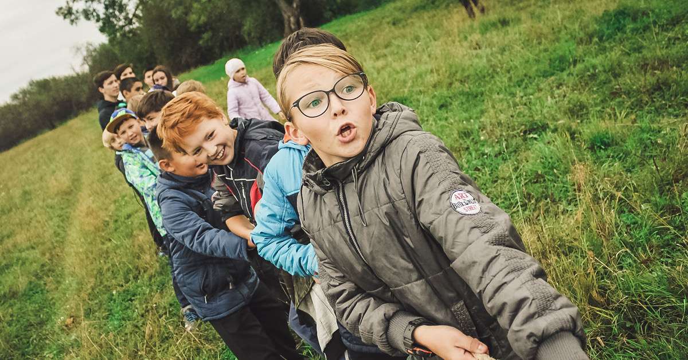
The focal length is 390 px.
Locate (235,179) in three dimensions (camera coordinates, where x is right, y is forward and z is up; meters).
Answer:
(-0.67, 2.42, 0.01)

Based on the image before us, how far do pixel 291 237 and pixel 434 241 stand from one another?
0.98 m

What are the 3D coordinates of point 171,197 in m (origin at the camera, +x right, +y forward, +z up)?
(-1.21, 2.77, -0.12)

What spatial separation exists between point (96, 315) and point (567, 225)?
5195 millimetres

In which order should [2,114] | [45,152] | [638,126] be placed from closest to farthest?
[638,126] → [45,152] → [2,114]

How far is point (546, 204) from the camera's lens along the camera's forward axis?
327 centimetres

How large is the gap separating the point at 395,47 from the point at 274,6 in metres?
23.3

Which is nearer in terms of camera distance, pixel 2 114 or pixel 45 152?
pixel 45 152

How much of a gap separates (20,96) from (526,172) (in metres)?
64.4

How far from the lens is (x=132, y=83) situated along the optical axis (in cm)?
657

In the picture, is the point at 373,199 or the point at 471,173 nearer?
the point at 373,199

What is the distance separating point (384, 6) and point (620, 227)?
20672 millimetres

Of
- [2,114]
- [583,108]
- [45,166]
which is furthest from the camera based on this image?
[2,114]

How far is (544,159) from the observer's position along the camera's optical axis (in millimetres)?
3684

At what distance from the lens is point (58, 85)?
163 feet

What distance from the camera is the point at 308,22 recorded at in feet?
103

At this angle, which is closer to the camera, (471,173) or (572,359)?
(572,359)

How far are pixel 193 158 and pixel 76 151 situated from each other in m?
20.2

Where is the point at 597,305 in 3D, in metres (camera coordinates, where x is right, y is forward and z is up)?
(1.45, 2.26, -0.72)

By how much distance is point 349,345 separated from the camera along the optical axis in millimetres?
1863

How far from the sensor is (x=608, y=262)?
8.09 feet

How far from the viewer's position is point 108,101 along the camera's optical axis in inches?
259

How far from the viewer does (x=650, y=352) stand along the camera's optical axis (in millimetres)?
1845
